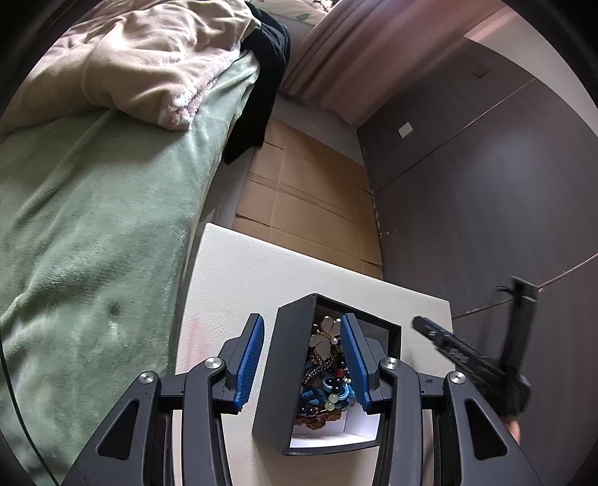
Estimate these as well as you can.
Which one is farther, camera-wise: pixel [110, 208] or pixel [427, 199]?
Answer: I think pixel [427, 199].
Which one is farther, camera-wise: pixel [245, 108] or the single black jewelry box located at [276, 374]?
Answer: I think pixel [245, 108].
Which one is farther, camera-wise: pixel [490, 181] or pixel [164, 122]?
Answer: I think pixel [490, 181].
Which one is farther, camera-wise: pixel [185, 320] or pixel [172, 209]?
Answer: I think pixel [172, 209].
